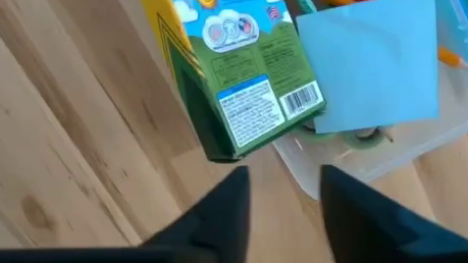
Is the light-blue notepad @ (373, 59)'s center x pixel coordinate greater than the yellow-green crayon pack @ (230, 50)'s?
yes
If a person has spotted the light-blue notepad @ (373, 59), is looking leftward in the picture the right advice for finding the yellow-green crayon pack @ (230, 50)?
yes
